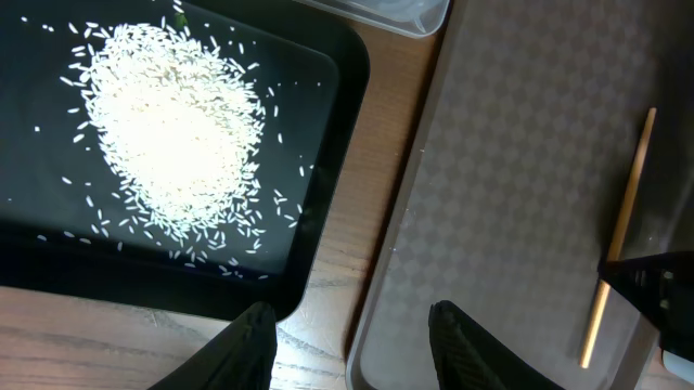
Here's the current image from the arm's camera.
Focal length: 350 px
gripper-frame offset to the black tray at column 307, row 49: Left by 2.7 cm; up by 5.7 cm; forward by 17.7 cm
the stick depth (from camera): 30.9 cm
